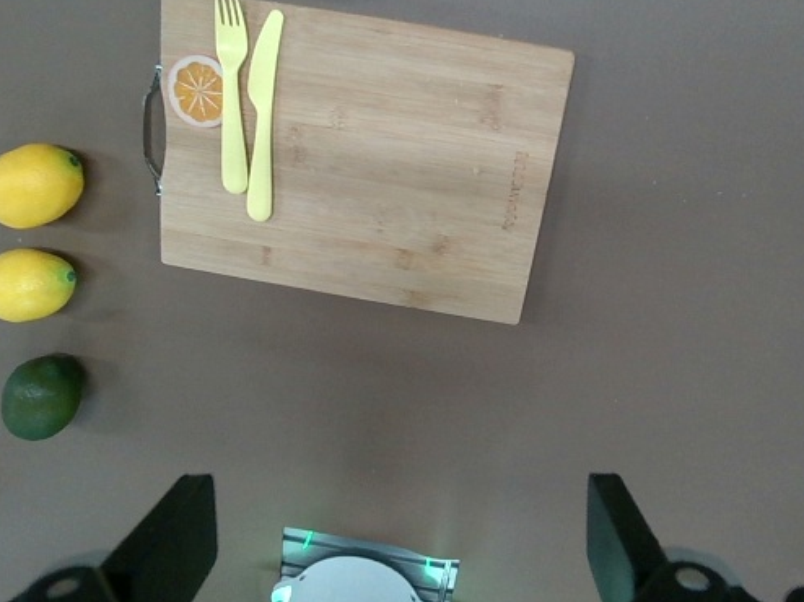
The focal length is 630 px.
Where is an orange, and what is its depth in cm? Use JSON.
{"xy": [194, 83], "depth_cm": 51.1}
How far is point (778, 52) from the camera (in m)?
0.486
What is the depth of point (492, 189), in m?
0.526
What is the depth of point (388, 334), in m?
0.590
